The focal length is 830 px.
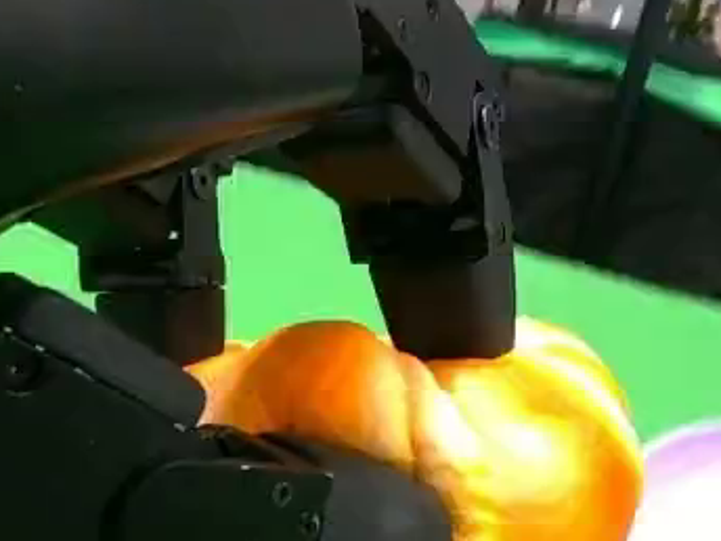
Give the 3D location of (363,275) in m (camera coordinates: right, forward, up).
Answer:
(0.002, 0.454, -0.003)

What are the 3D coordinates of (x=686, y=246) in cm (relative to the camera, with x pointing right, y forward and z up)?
(33.7, 85.0, 2.5)

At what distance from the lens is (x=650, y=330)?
1.458ft

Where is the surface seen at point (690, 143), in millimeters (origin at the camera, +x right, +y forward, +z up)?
(331, 831, 127)

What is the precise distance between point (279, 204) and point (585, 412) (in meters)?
0.432

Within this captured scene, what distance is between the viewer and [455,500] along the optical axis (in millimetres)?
136

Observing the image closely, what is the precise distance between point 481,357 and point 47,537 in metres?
0.086

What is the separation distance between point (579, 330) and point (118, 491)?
0.365 meters

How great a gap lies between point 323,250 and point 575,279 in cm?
15.6

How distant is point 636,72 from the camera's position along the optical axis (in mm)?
835

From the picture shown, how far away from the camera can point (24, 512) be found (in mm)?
82

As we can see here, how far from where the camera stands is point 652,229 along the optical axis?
85.8 cm

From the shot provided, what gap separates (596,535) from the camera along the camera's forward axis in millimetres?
147

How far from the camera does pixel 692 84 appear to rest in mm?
888

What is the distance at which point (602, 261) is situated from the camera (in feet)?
2.891

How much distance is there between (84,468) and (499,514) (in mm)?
77

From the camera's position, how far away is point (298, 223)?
1.733ft

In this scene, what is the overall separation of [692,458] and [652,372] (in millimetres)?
128
